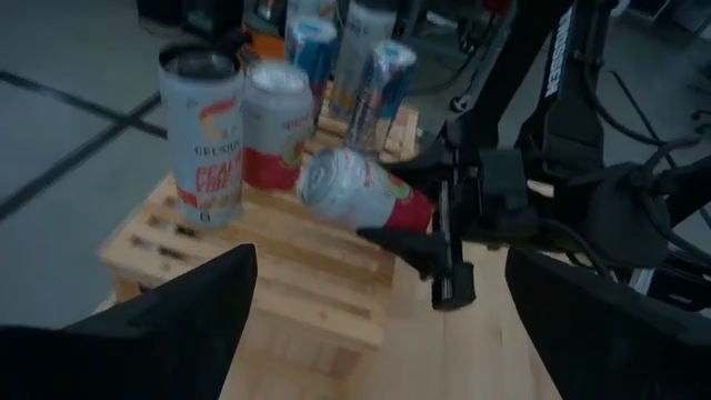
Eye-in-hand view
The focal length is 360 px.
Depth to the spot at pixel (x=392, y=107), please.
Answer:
Approximately 0.424 meters
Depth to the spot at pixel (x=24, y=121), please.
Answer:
Approximately 1.721 meters
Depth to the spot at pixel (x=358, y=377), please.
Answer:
Approximately 0.447 meters
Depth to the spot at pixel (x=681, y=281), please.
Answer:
Approximately 0.699 meters
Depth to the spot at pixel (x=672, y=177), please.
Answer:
Approximately 0.572 meters
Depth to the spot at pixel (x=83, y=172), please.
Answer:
Approximately 1.603 meters
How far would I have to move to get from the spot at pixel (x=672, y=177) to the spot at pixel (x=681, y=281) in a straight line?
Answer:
Approximately 0.267 meters
